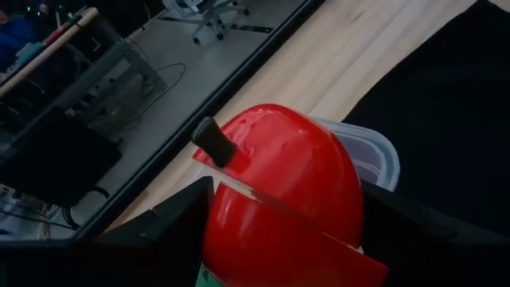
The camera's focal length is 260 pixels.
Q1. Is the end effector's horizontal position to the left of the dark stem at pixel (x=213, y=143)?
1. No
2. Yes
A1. 1. No

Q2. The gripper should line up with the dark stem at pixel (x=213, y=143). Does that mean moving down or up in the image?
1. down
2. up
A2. 2. up

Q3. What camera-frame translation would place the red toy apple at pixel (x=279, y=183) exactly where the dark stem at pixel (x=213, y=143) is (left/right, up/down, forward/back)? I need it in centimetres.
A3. Left by 1.9 cm, up by 1.1 cm, forward by 0.8 cm

